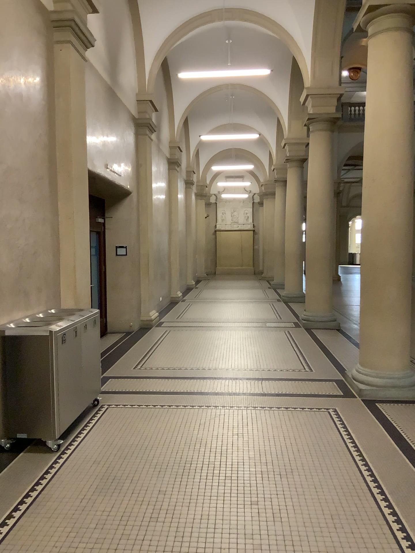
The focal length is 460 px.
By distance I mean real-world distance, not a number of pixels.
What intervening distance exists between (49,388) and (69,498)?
934 mm

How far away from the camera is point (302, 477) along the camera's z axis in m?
3.23

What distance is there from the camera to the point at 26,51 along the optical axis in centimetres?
422

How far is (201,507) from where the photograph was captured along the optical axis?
288cm

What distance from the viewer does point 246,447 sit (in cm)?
373

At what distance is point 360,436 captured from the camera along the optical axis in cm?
391

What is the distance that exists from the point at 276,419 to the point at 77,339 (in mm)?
1976

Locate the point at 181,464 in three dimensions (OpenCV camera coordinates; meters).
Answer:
(-0.19, 1.45, 3.44)

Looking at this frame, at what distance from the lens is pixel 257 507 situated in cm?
288

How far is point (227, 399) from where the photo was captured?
190 inches

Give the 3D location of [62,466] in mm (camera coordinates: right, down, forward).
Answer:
(-1072, 1462, 3426)

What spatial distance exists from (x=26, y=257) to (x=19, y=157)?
0.92 m

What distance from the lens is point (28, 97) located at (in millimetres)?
4266

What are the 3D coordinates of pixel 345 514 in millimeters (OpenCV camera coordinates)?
(849, 1486, 2803)

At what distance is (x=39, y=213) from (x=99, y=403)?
203 centimetres

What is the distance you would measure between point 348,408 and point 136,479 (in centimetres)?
231

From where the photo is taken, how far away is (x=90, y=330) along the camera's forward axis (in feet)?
14.2
